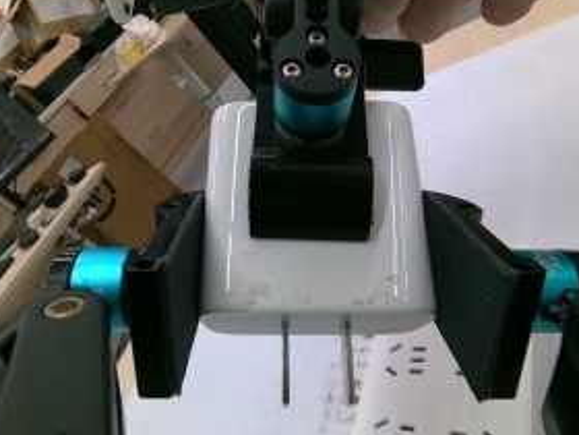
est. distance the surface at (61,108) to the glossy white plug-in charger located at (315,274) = 2.699 metres
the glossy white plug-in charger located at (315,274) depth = 0.091 metres
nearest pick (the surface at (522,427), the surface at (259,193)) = The surface at (259,193)
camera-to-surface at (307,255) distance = 0.093 metres
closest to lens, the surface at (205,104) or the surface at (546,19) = The surface at (546,19)
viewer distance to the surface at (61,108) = 2.404 metres
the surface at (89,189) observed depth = 1.469 metres
